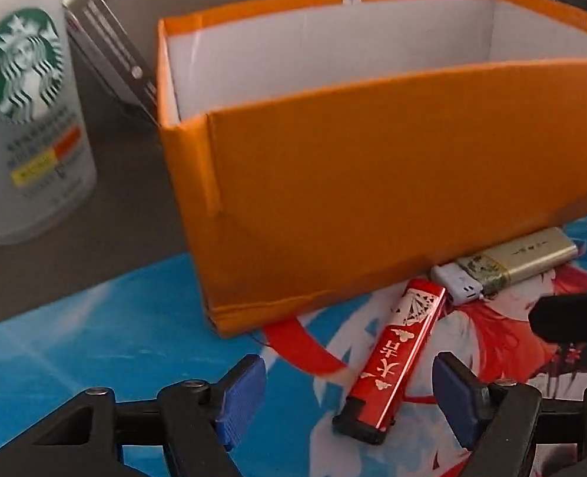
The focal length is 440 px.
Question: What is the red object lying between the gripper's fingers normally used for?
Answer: It is a lighter, normally used to make a small flame for lighting things.

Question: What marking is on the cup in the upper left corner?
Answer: It has a round green and white Starbucks logo.

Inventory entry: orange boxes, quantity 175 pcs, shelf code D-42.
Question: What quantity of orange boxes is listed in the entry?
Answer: 175 pcs

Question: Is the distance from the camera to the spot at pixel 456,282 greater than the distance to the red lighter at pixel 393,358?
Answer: Yes.

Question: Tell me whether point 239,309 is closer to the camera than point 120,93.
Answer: Yes.

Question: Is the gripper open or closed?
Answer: The gripper is open, with its two fingers apart.

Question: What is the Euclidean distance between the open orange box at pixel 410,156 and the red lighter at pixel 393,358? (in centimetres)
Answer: About 7.8 centimetres.

